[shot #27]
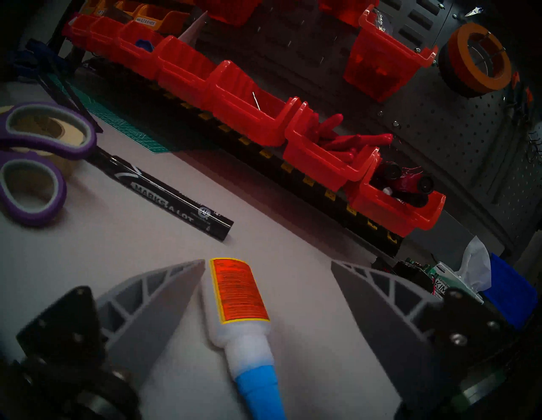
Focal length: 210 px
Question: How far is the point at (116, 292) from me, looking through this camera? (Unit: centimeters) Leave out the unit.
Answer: 6.6

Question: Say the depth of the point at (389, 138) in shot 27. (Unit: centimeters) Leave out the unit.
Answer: 23.3

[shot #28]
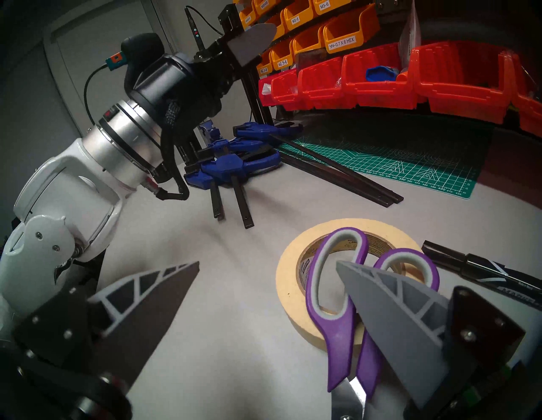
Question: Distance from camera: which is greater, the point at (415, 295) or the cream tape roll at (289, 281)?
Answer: cream tape roll at (289, 281)

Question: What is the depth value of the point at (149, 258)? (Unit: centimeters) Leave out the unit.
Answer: 29.2

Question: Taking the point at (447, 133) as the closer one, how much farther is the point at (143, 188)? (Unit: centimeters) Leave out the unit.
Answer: 31.1

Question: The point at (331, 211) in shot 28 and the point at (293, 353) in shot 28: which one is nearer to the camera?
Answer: point at (293, 353) in shot 28

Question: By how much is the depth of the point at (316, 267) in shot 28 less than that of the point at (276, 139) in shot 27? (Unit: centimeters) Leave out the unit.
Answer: 12.4

